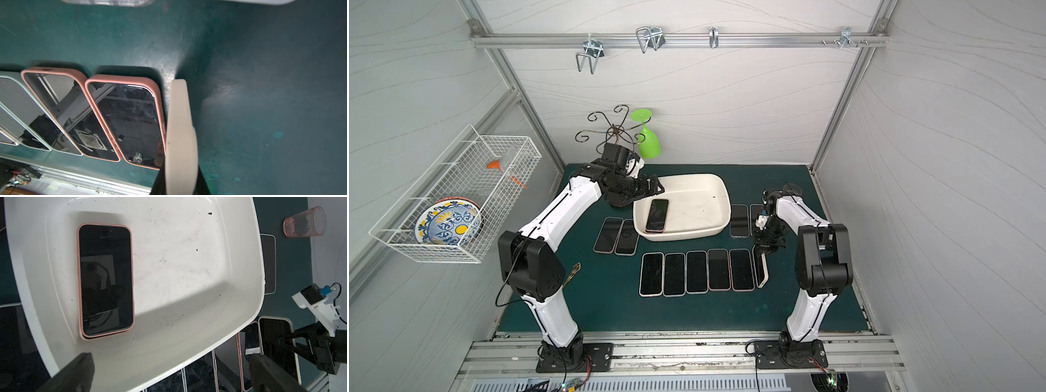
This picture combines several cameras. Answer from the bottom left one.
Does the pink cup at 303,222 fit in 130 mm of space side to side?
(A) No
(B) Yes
B

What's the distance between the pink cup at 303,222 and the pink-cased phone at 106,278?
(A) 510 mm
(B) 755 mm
A

